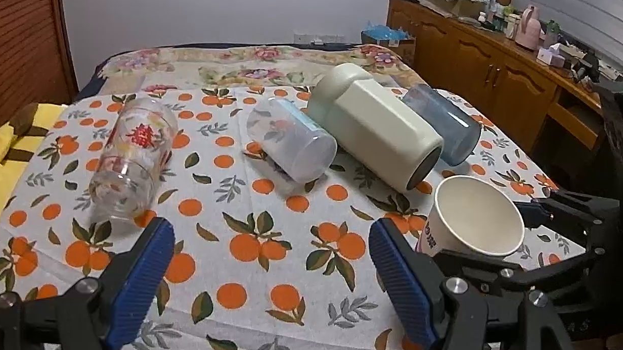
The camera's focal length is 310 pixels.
[request] To reach the frosted plastic cup at (285, 134) starting at the white paper cup at (471, 218), which would be the wrong way to move in the image, right or left? Return JSON.
[reply] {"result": "right"}
[request] Does moving the frosted plastic cup at (285, 134) a short way to the right in the image take it farther from the white paper cup at (471, 218)? Return JSON.
[reply] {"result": "no"}
[request] With depth measured from the camera, does `depth(the white paper cup at (471, 218)) > depth(the frosted plastic cup at (285, 134))` hold? Return JSON.
[reply] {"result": "no"}
[request] Cropping slivers off the image's upper edge, which object is lost sooner, the frosted plastic cup at (285, 134) or the white paper cup at (471, 218)? Return JSON.
[reply] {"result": "the frosted plastic cup"}
